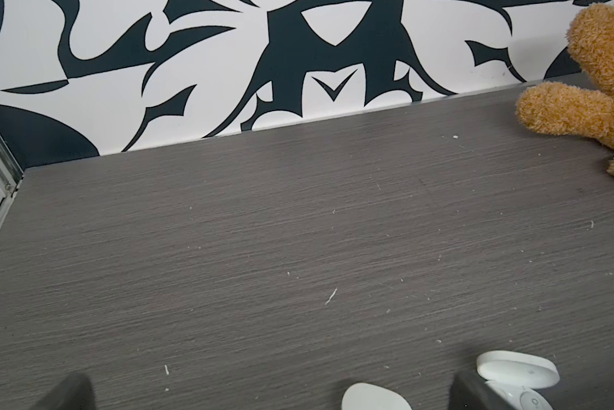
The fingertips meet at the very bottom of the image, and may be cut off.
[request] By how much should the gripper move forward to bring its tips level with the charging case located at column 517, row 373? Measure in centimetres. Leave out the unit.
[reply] 14.8
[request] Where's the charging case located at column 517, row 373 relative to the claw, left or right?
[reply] right
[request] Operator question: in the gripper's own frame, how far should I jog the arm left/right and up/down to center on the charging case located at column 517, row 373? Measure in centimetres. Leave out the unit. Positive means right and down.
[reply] 21.5, 18.5
